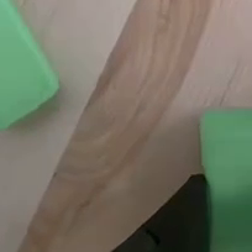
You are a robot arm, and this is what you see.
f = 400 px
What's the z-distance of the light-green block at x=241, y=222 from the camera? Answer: I'd say 3.8 in.
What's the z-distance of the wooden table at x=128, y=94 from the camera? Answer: I'd say 4.6 in.
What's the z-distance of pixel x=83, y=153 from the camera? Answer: I'd say 4.6 in.
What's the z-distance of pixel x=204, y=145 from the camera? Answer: I'd say 4.0 in.
